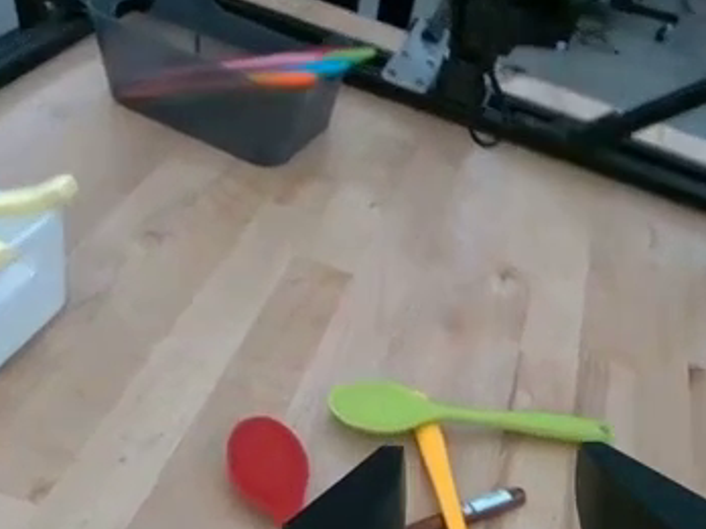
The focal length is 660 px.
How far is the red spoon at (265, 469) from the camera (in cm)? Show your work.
True size: about 4.4 cm
Endpoints: (241, 494), (297, 438)
Apparent size = sqrt((297 - 241)^2 + (494 - 438)^2) = 79 px
Depth = focal length * true size / apparent size = 660 * 4.4 / 79 = 36.8 cm
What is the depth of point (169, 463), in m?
0.370
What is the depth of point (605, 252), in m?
0.607
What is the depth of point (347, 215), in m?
0.555
